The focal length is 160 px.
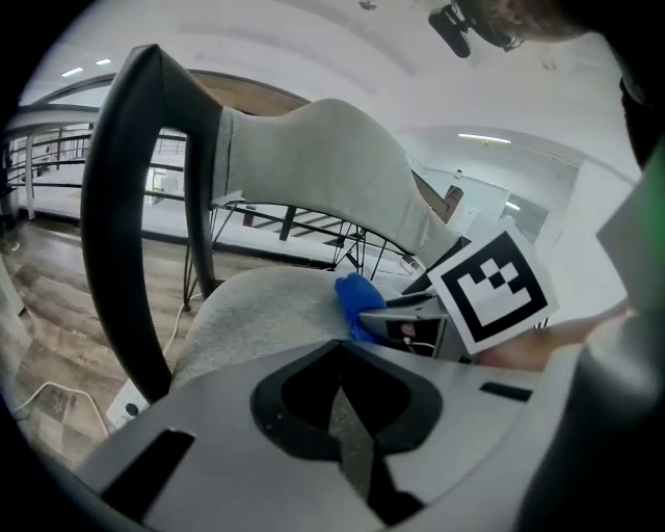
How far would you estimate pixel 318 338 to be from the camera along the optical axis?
15.9cm

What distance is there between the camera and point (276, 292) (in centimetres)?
19.9

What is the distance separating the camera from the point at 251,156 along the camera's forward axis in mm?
163

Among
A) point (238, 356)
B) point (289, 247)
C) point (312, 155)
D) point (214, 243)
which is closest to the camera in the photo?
point (238, 356)

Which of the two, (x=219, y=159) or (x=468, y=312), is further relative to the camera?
(x=219, y=159)

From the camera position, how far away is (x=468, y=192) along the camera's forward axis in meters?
2.784

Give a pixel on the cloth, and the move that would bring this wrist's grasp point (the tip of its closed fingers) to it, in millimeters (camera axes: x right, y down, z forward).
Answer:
(358, 301), offset (21, -6, 90)

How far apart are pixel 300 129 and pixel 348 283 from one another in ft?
0.883

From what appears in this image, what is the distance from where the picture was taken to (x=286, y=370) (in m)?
0.067

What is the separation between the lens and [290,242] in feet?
3.693

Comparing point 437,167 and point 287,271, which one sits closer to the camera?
point 287,271

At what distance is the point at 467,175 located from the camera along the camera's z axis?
2.727 m

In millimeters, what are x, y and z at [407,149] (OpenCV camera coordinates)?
(1825, -3000, 3299)

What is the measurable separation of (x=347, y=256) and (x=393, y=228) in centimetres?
63.6

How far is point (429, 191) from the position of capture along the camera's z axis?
0.523 metres

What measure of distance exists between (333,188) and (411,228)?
0.219 m

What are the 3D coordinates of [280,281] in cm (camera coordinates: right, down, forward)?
(-8.4, 2.3, 22.5)

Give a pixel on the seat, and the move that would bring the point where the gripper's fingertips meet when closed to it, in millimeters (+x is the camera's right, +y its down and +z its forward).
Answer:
(261, 318), offset (-88, 3, 43)

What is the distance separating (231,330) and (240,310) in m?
0.029
